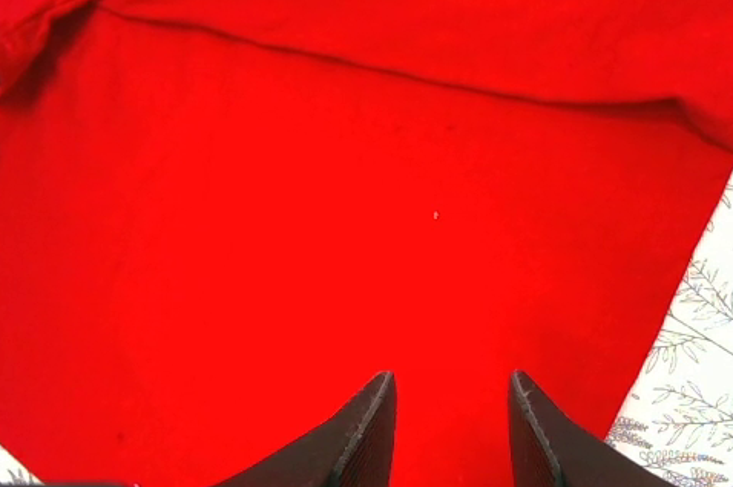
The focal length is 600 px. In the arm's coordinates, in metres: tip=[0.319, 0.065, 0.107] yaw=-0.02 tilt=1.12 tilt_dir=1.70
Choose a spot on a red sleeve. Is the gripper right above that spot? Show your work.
Red sleeve: at (589, 19)
Going straight down, the gripper lands at: (525, 407)
Error right in the picture ~ 0.034 m
Error up in the picture ~ 0.161 m
Picture right, in the arm's axes = (cos(yaw), sin(yaw)) = (cos(-0.02), sin(-0.02)) = (1.000, -0.020)
Picture up, in the arm's axes = (-sin(yaw), cos(yaw)) = (0.020, 1.000)
Move = error right * picture right + error up * picture up = 0.034 * (1.000, -0.020) + 0.161 * (0.020, 1.000) = (0.037, 0.160) m
New position = tip + move = (0.319, 0.065) + (0.037, 0.160) = (0.356, 0.225) m
Distance to move = sqrt(0.037**2 + 0.160**2) = 0.164 m
Lined up (within 0.02 m)? 0.164 >= 0.02, so no
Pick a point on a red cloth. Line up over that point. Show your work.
Red cloth: at (207, 244)
Going straight down, the gripper lands at: (525, 407)
Error right in the picture ~ -0.157 m
Error up in the picture ~ 0.082 m
Picture right, in the arm's axes = (cos(yaw), sin(yaw)) = (cos(-0.02), sin(-0.02)) = (1.000, -0.020)
Picture up, in the arm's axes = (-sin(yaw), cos(yaw)) = (0.020, 1.000)
Move = error right * picture right + error up * picture up = -0.157 * (1.000, -0.020) + 0.082 * (0.020, 1.000) = (-0.155, 0.085) m
New position = tip + move = (0.319, 0.065) + (-0.155, 0.085) = (0.164, 0.150) m
Distance to move = sqrt((-0.155)**2 + 0.085**2) = 0.177 m
Lined up to begin with (within 0.02 m)? 0.177 >= 0.02, so no
